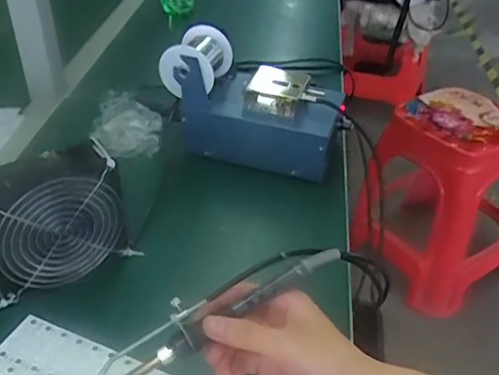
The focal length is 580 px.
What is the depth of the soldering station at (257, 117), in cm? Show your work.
Edges: (160, 58), (324, 172)
Physical size ~ 23.5 cm
Apparent size = sqrt((324 - 160)**2 + (172 - 58)**2) = 200 px
Depth = focal length * physical size / apparent size = 580 * 23.5 / 200 = 68.2 cm
